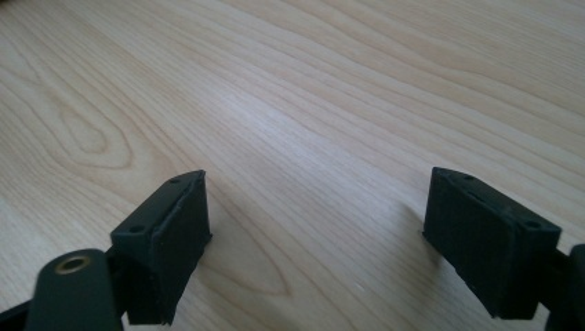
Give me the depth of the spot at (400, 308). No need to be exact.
Roughly 9 cm from the viewpoint.
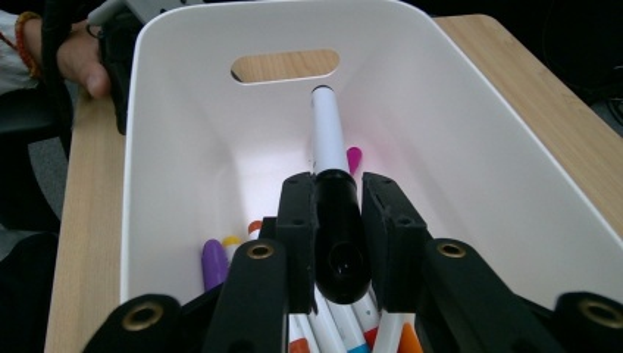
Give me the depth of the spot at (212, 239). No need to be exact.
Roughly 23 cm from the viewpoint.
